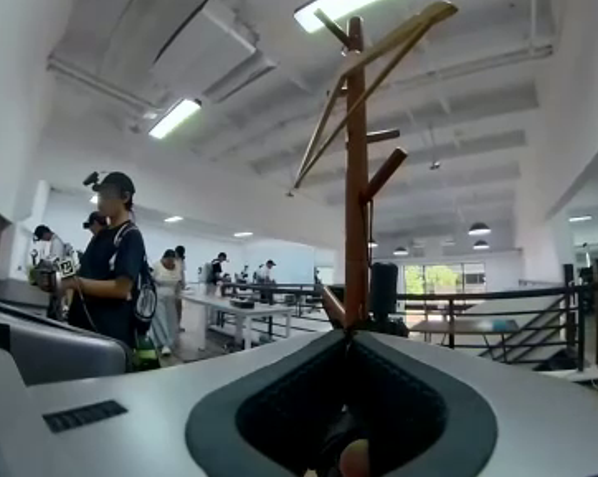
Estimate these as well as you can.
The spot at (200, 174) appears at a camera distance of 4.1 metres.
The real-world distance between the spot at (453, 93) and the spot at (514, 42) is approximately 1.0 metres.
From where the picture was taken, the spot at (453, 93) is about 2.4 metres away.
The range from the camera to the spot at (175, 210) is 3.9 metres.
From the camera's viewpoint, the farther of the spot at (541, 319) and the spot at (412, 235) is the spot at (412, 235).
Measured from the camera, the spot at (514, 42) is 1.3 metres away.
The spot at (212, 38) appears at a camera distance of 1.5 metres.
